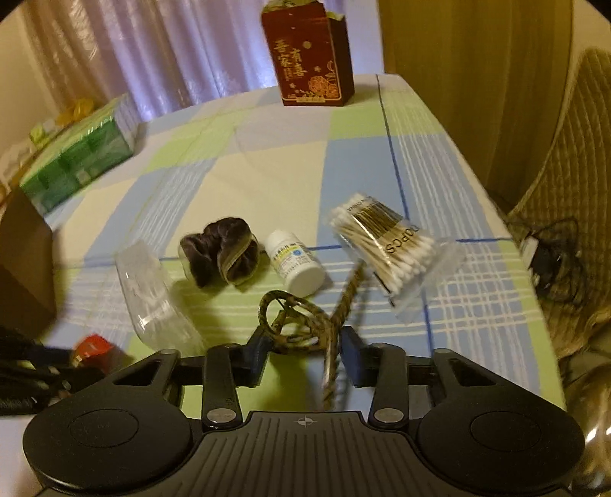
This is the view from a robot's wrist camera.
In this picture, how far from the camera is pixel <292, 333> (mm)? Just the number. 162
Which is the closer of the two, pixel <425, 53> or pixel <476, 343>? pixel <476, 343>
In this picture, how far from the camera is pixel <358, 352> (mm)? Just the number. 95
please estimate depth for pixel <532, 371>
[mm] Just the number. 132
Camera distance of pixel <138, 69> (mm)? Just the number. 1061
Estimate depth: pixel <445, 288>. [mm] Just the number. 184
